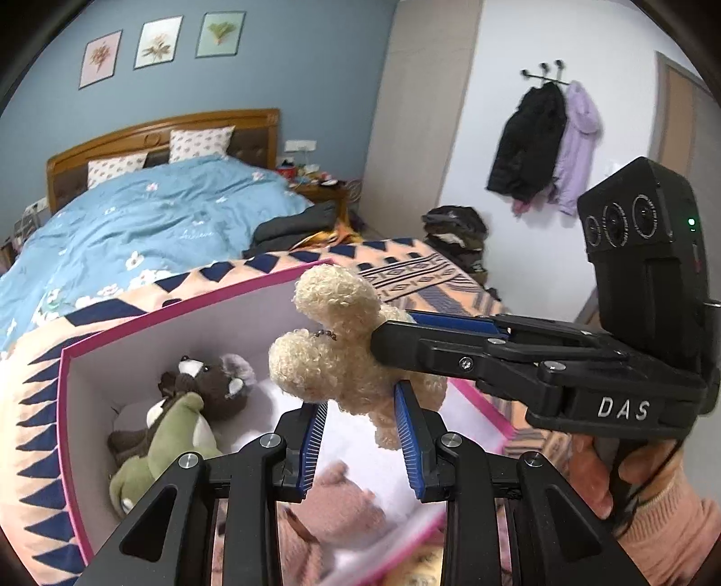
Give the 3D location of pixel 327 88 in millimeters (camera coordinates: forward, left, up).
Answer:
(1535, 261, 1715)

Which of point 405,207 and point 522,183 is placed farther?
point 405,207

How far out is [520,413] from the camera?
30.2 cm

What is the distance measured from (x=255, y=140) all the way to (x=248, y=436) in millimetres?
1920

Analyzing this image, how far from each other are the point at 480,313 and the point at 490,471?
0.419 m

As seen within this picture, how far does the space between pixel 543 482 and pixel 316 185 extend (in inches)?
80.30

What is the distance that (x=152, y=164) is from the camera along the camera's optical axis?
113.3 centimetres

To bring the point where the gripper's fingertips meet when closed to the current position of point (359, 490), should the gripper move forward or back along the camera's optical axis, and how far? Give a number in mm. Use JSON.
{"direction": "forward", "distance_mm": 33}

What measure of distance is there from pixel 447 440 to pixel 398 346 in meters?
0.040

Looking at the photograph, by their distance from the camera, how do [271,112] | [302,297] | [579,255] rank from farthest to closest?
[271,112] > [579,255] > [302,297]

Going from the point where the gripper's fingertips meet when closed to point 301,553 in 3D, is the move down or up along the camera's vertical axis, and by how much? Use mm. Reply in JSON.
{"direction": "down", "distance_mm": 122}

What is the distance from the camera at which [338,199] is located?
6.108ft

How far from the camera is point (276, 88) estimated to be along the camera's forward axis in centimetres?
136.5

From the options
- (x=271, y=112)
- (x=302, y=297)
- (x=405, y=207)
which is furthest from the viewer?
(x=405, y=207)

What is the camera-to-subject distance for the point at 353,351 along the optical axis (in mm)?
103

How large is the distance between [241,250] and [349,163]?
180.3 centimetres

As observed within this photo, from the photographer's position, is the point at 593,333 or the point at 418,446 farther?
the point at 593,333

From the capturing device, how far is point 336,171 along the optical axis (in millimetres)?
2097

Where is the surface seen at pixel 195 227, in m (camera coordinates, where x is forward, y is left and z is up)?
(0.716, 0.517, 0.281)

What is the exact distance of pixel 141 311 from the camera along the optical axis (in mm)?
306

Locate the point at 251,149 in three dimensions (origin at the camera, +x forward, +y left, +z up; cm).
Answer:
(150.5, 74.4, 113.0)

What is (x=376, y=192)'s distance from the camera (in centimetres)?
218.0

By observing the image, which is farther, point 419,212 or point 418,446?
point 419,212

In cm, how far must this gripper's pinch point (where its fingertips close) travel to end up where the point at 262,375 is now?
18.3

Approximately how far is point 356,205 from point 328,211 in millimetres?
1803

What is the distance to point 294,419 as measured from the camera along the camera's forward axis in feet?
0.295

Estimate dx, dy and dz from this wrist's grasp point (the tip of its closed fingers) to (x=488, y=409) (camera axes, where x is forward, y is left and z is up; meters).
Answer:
(0.046, -0.090, -0.030)
